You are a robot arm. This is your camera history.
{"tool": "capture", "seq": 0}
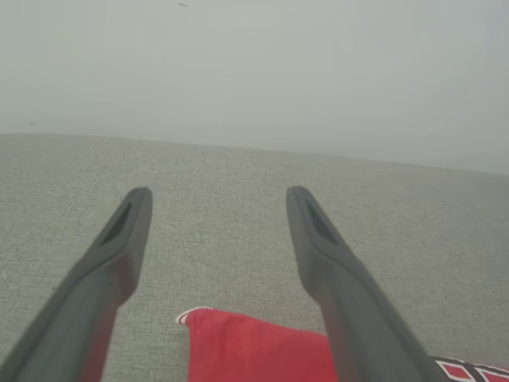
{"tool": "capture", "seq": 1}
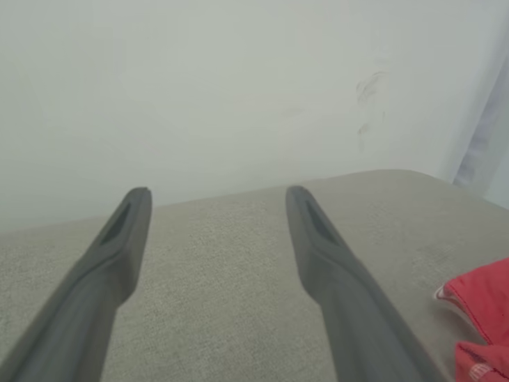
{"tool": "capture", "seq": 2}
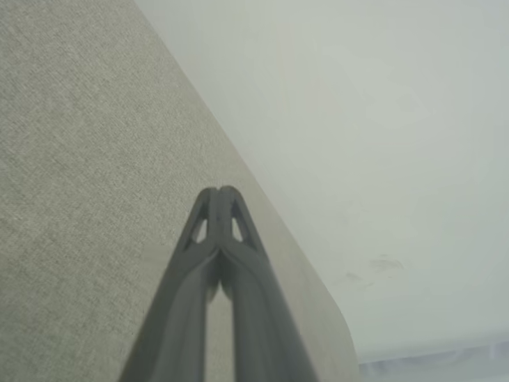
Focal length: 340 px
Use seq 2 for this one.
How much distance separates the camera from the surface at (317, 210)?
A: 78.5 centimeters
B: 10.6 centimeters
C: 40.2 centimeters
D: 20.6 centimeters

A: 78.5 centimeters

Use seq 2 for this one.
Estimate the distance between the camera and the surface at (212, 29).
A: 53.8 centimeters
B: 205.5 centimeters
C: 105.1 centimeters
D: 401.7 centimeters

A: 53.8 centimeters

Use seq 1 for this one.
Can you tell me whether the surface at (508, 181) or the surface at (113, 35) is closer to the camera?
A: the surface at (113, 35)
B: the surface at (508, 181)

A: the surface at (113, 35)

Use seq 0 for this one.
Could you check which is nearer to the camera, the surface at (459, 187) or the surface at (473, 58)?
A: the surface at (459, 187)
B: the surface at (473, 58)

A: the surface at (459, 187)

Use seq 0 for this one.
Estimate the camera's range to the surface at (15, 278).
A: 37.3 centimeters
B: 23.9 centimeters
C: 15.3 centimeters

B: 23.9 centimeters

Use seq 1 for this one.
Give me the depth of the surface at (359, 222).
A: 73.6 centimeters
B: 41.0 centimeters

B: 41.0 centimeters

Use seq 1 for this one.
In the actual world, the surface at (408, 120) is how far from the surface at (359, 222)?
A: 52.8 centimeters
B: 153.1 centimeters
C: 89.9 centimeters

A: 52.8 centimeters

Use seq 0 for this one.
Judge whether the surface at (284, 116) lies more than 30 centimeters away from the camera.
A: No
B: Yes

B: Yes

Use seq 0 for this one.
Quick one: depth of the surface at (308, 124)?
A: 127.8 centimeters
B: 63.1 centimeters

B: 63.1 centimeters

